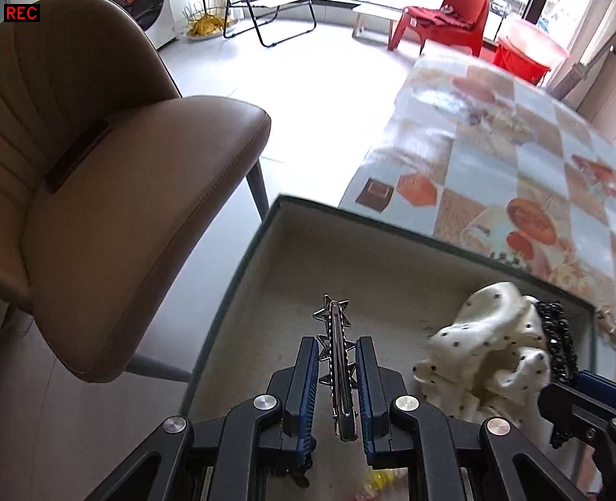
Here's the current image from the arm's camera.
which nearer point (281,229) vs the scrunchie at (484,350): the scrunchie at (484,350)
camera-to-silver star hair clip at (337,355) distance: 11.7 centimeters
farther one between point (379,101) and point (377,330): point (379,101)
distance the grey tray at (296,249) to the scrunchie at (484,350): 11.1 centimeters
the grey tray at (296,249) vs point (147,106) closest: the grey tray at (296,249)
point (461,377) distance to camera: 10.7 centimeters
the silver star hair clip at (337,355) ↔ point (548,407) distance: 10.5 centimeters
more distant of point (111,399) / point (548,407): point (111,399)
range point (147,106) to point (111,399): 73.8 centimeters
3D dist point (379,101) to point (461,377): 126.9 centimeters
